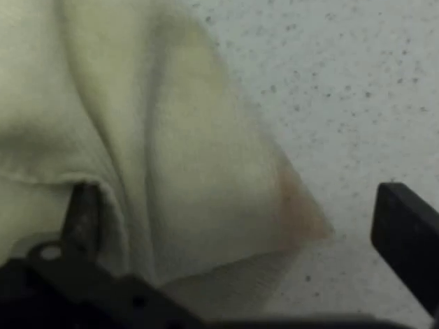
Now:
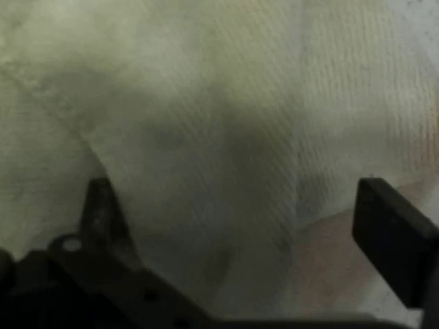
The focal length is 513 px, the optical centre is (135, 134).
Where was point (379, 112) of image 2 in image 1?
[228, 184]
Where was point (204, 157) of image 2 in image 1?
[55, 207]
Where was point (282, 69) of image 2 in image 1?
[127, 136]
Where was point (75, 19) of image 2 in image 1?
out of view
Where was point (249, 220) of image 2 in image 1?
hidden
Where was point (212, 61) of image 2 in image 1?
[65, 123]
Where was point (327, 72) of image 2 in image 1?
[179, 144]
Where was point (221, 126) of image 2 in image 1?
[71, 181]
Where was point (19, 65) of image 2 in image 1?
out of view
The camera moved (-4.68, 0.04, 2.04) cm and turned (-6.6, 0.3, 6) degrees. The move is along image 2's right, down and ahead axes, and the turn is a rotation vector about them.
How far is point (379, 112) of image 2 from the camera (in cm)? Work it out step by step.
Same point in image 1: (228, 184)
Lens distortion: small
Without the rotation = (228, 184) rotated by (6.6, -0.3, -6) degrees = (227, 115)
Disparity in x = 227 - 379 = -152 px
Pixels from centre = 227 - 135 = 92 px
Depth = (focal length · move right - pixels from centre · move ahead) / disparity = (513 · (-4.68) - 92 · 2.04) / (-152) = (-2400.84 - 187.68) / (-152) = -2588.52 / (-152) = 17.0 cm
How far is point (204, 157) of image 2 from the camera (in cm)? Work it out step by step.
Same point in image 1: (55, 207)
Lens distortion: small
Without the rotation = (55, 207) rotated by (6.6, -0.3, -6) degrees = (58, 156)
Disparity in x = 58 - 204 = -146 px
Pixels from centre = 58 - 135 = -77 px
Depth = (focal length · move right - pixels from centre · move ahead) / disparity = (513 · (-4.68) - (-77) · 2.04) / (-146) = (-2400.84 - (-157.08)) / (-146) = -2243.76 / (-146) = 15.4 cm
